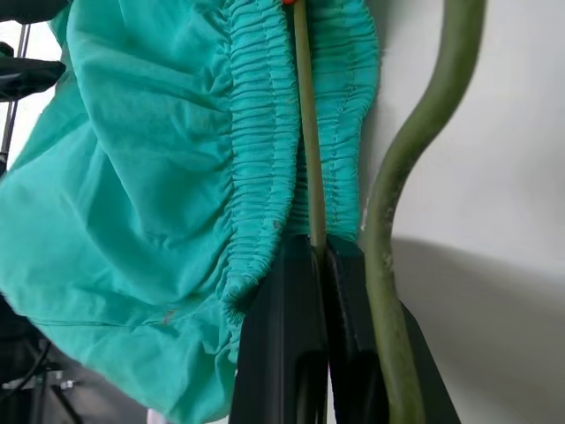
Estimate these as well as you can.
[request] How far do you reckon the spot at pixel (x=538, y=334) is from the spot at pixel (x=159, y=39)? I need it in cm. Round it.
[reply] ~13 centimeters.
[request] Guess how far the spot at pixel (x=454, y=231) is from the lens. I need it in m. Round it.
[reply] ~0.09 meters.
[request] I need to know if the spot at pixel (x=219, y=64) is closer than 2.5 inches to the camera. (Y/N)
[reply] N.
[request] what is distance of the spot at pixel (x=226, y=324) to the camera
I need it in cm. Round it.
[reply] ~10 centimeters.
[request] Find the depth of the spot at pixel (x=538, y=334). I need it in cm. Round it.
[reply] ~8 centimeters.
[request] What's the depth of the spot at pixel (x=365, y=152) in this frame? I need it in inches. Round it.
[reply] ~4 inches.
